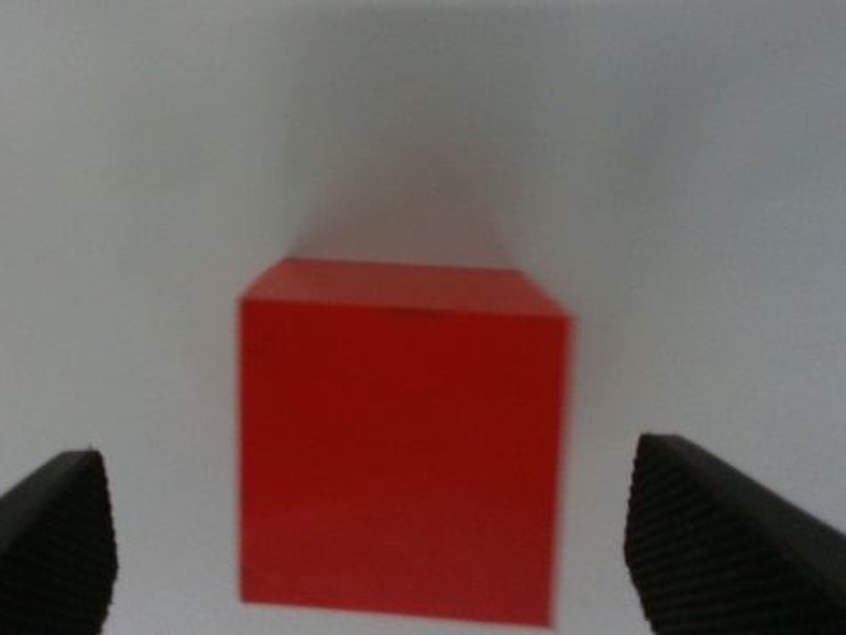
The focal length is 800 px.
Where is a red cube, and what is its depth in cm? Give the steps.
Location: (399, 443)
Edges: (241, 450), (560, 470)
Size in the image = sqrt((560 - 241)^2 + (470 - 450)^2) = 320 px
Physical size: about 5.3 cm
Depth = focal length * physical size / size in the image = 800 * 5.3 / 320 = 13.2 cm
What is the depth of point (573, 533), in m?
0.169
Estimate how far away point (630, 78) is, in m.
0.150
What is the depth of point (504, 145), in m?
0.153
